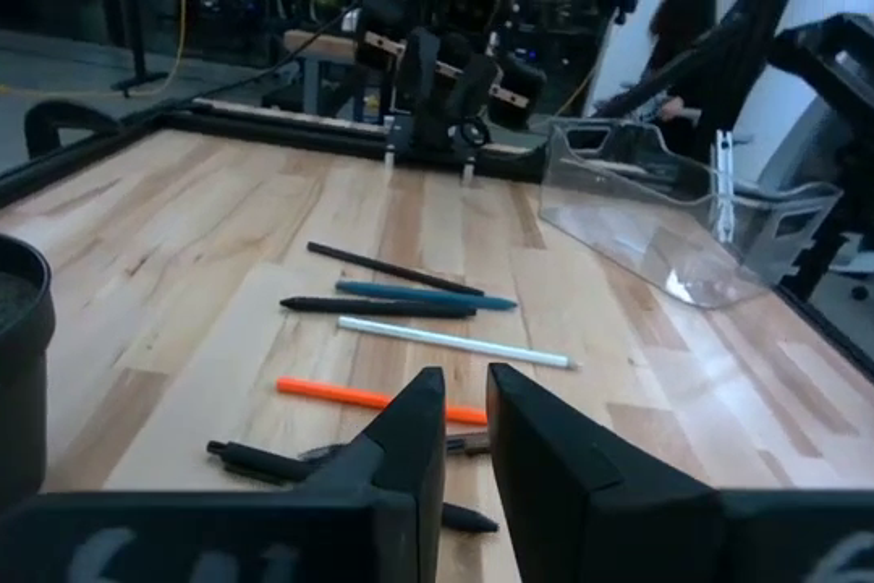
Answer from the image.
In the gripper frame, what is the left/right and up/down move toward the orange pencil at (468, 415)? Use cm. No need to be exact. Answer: right by 2 cm, then down by 11 cm
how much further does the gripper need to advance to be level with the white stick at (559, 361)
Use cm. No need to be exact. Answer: ~23 cm
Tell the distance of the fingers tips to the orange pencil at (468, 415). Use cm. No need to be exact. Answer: ~20 cm
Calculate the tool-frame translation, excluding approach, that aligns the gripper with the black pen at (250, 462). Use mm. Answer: left by 90 mm, then down by 107 mm
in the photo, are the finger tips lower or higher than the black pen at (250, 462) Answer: higher
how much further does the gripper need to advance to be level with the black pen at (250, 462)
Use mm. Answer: ~114 mm
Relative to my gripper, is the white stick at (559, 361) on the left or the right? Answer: right
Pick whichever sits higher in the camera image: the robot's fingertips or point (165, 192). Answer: point (165, 192)
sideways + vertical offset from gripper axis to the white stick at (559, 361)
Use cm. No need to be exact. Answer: right by 9 cm, then down by 11 cm
